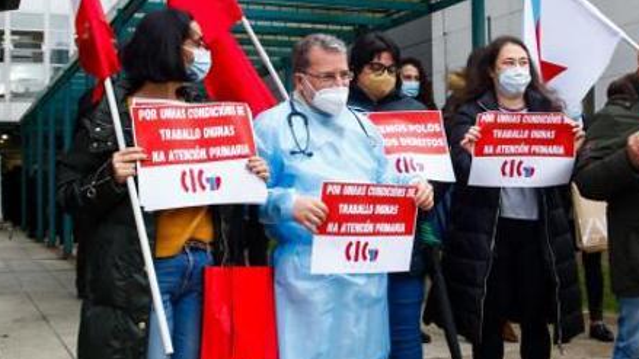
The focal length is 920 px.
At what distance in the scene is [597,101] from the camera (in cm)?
1446

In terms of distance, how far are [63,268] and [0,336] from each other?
643cm

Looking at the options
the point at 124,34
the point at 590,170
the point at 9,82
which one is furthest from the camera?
the point at 9,82

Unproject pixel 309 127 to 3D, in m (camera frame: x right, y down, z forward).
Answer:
(-0.04, -0.21, 3.68)

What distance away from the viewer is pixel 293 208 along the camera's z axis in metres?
3.41

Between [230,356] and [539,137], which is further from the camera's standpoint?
[539,137]

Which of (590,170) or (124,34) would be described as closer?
(590,170)

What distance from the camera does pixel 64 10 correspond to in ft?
129

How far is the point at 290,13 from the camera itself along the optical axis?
437 inches

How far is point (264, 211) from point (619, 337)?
181cm

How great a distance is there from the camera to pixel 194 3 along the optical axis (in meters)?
4.24

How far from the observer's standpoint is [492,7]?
17.2m

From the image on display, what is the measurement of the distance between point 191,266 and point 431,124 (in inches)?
56.2

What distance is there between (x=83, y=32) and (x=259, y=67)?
1110 cm

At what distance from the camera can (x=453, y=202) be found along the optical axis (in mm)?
4510

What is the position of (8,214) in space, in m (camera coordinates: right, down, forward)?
(-11.58, 1.30, 35.46)

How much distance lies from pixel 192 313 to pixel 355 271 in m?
0.63

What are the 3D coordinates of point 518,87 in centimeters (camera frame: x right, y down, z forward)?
(95, -44, 434)

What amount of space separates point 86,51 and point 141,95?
312 millimetres

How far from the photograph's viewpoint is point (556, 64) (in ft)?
16.8

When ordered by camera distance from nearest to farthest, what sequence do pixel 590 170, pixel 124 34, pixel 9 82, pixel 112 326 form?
1. pixel 112 326
2. pixel 590 170
3. pixel 124 34
4. pixel 9 82

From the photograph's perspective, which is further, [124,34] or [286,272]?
[124,34]

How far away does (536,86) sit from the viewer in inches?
177
